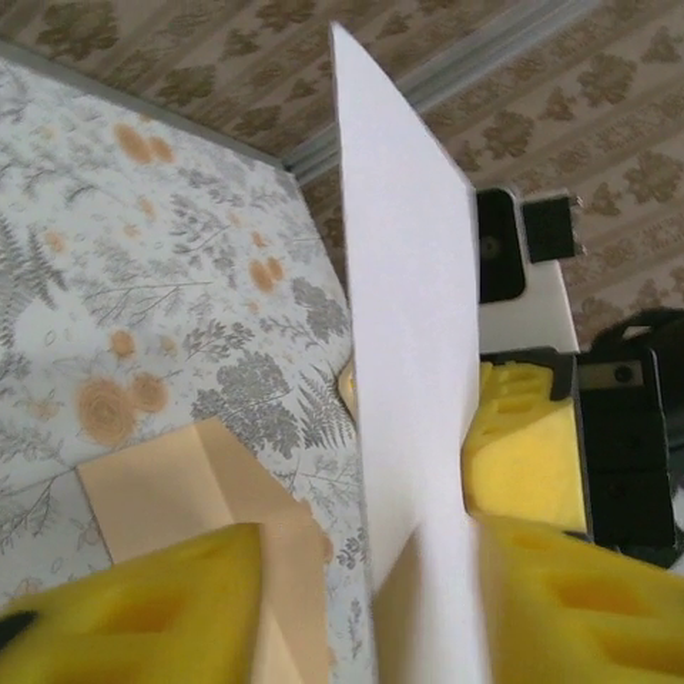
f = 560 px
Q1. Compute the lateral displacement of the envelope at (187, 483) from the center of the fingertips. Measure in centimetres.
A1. left by 12.0

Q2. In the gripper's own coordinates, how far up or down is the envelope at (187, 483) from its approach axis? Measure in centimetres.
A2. down by 18.6

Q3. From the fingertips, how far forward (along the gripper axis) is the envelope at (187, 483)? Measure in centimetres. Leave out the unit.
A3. 23.6

